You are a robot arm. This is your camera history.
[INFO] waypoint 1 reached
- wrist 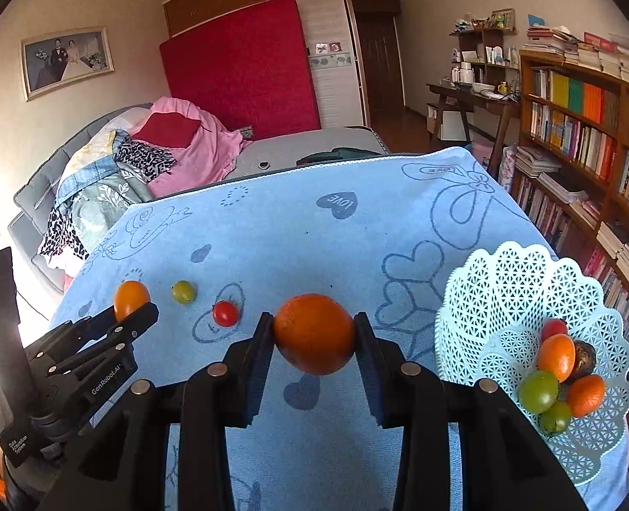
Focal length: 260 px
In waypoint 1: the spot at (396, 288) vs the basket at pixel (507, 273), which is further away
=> The spot at (396, 288) is further.
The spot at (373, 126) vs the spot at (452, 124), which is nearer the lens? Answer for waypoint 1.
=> The spot at (452, 124) is in front.
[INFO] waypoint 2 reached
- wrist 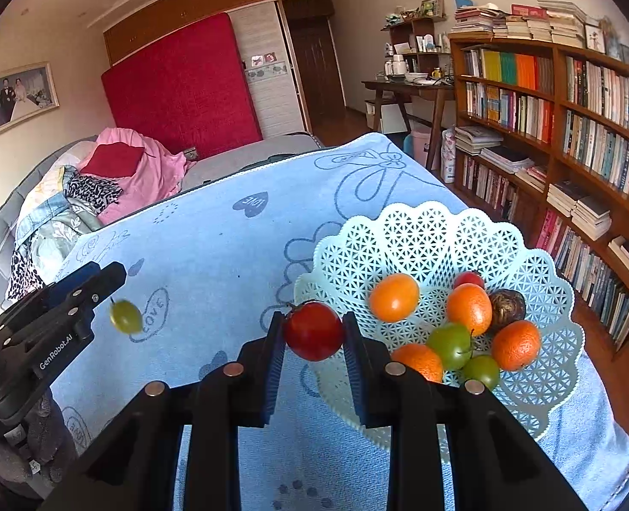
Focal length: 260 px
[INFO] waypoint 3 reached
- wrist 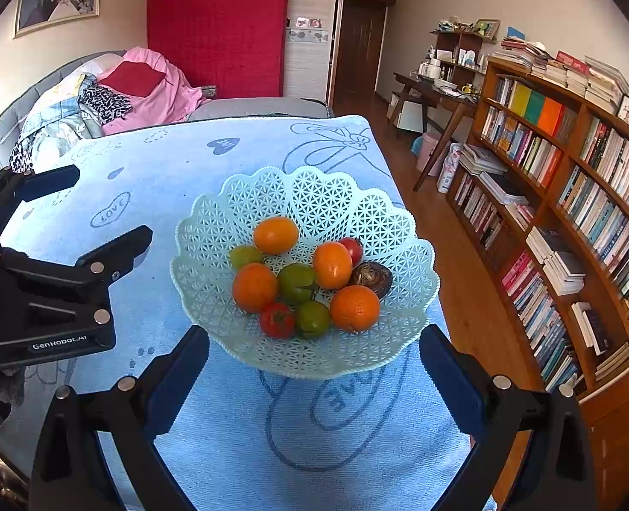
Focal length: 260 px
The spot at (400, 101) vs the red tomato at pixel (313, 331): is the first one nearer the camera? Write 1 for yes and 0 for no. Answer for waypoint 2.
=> 0
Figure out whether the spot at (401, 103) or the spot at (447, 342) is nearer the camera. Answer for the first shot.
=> The spot at (447, 342) is in front.
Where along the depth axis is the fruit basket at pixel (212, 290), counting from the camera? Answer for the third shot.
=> Roughly 7.5 inches.
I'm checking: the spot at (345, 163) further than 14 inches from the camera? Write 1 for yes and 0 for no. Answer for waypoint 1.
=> 1
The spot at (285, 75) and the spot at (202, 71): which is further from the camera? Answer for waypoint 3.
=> Looks like the spot at (285, 75).
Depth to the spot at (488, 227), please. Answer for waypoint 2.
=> The spot at (488, 227) sits about 8.1 inches away.
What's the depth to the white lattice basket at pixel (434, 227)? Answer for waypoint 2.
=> Its depth is about 9.1 inches.
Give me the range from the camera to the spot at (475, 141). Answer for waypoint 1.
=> About 70.2 inches from the camera.
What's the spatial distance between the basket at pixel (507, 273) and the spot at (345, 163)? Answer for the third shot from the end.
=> They're about 15.4 inches apart.
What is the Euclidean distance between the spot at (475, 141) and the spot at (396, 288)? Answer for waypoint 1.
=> The distance is about 88.1 inches.
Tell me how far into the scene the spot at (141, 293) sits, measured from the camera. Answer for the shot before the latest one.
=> About 11.8 inches from the camera.
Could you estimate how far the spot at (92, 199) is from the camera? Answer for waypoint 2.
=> 37.0 inches.
